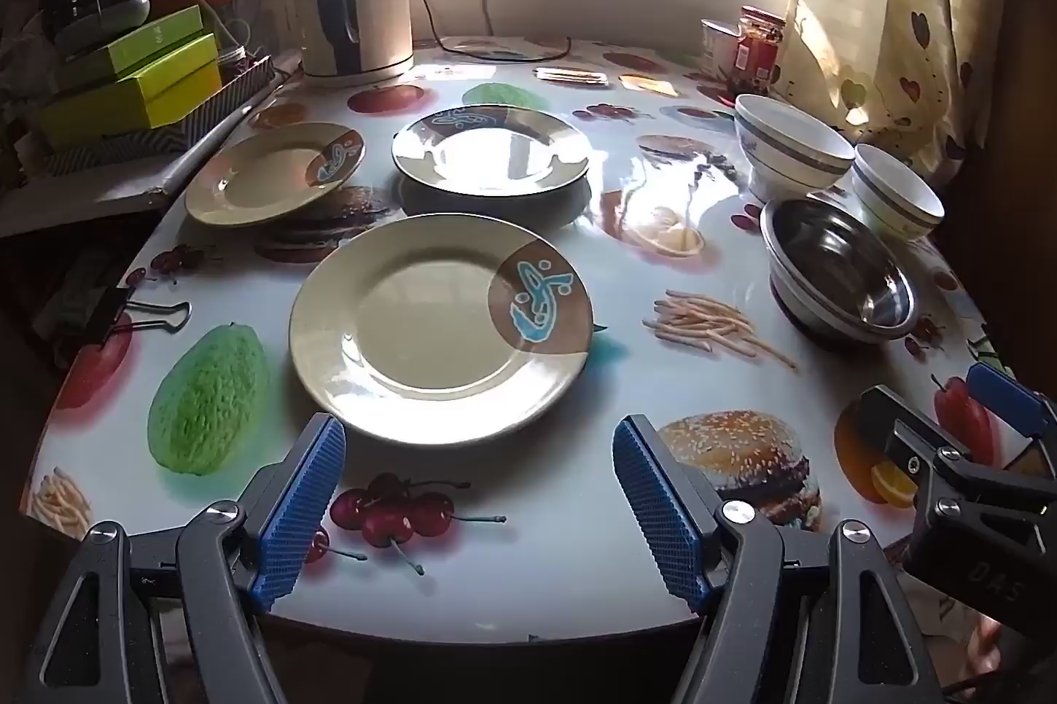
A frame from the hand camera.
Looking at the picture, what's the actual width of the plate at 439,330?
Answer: About 14.5 cm
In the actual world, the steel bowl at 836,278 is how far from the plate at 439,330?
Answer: About 27.3 cm
